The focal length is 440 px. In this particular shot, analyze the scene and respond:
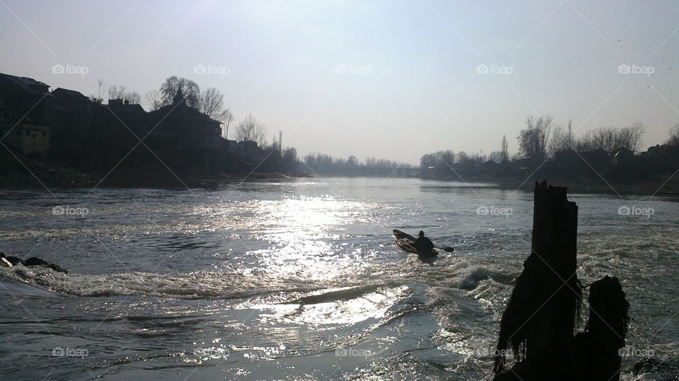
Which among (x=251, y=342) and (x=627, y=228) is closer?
(x=251, y=342)

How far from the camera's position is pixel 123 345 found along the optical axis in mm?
7141

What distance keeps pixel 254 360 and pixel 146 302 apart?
14.4 feet

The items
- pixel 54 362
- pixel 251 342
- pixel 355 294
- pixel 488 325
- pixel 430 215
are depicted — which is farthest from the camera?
pixel 430 215

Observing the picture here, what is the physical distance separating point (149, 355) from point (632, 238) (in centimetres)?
2250

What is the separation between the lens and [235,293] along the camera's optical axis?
1095 cm

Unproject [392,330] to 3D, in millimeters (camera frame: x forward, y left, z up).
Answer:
(8414, -998, -2652)

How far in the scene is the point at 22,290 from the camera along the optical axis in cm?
1003

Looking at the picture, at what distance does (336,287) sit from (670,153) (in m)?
89.5

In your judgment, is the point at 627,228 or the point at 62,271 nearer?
the point at 62,271

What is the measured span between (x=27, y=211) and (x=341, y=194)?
3705cm

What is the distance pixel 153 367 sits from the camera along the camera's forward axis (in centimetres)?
637

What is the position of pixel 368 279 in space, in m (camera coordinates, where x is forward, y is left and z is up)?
(12.84, -0.83, -2.58)

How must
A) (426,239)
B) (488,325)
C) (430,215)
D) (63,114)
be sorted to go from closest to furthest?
(488,325) → (426,239) → (430,215) → (63,114)

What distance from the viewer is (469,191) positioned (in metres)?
68.6

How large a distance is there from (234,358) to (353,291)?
5.03m

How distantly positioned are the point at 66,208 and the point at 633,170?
85.7m

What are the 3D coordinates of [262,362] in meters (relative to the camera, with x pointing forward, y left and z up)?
(6.63, 1.16, -2.58)

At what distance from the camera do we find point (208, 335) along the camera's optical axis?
7789 mm

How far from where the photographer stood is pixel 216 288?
11.4 meters

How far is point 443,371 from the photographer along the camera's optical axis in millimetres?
6547

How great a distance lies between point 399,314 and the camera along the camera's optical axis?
944cm
